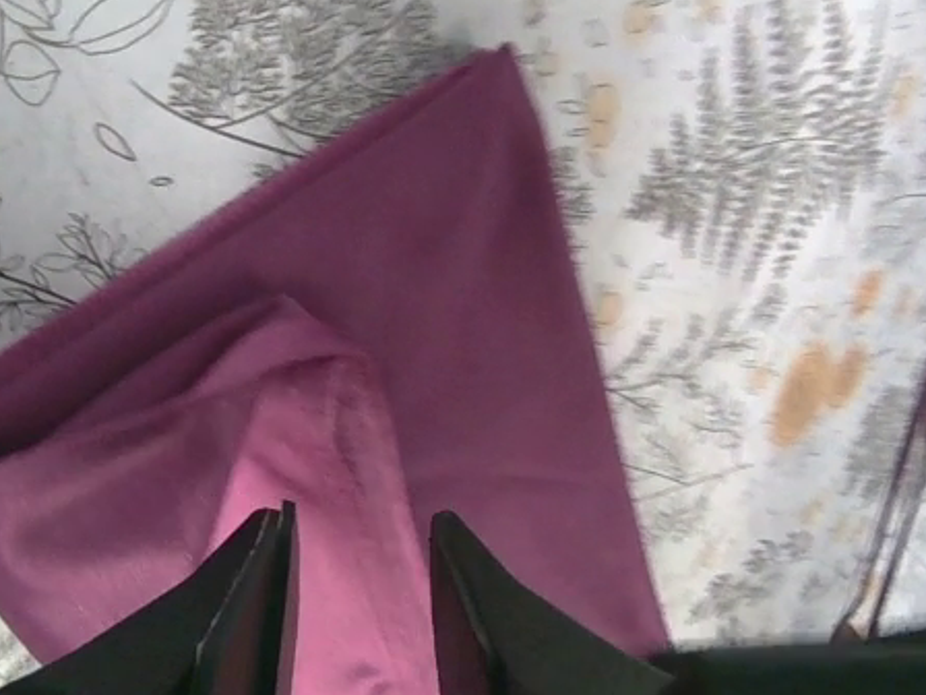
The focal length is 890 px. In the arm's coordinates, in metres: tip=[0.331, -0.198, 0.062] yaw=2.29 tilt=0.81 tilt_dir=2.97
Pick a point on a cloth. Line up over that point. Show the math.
Cloth: at (331, 360)
Where the gripper would land: (221, 433)
Offset right in the picture ≈ 0.028 m
Offset up in the picture ≈ 0.009 m
Picture right, in the arm's axes = (cos(yaw), sin(yaw)) = (cos(2.29), sin(2.29)) = (-0.659, 0.752)
Picture up, in the arm's axes = (-sin(yaw), cos(yaw)) = (-0.752, -0.659)
Move = offset right * picture right + offset up * picture up = 0.028 * (-0.659, 0.752) + 0.009 * (-0.752, -0.659) = (-0.025, 0.015) m
Goal = tip + move = (0.331, -0.198) + (-0.025, 0.015) = (0.306, -0.183) m
Length of the move = sqrt((-0.025)^2 + 0.015^2) = 0.029 m
Already lined up (within 0.02 m)? 0.029 >= 0.02, so no
